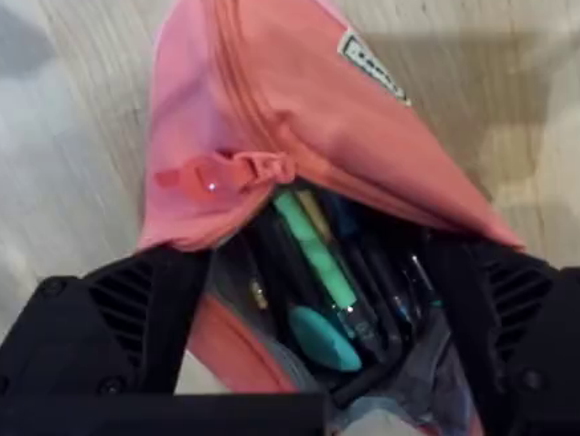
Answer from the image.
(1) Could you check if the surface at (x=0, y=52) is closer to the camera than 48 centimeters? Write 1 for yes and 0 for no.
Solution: 1
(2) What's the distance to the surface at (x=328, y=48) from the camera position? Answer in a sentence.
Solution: From the lens, the surface at (x=328, y=48) is about 20.1 centimeters away.
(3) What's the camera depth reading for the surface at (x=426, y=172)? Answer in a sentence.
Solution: The distance between the camera and the surface at (x=426, y=172) comes out to 18.1 centimeters.
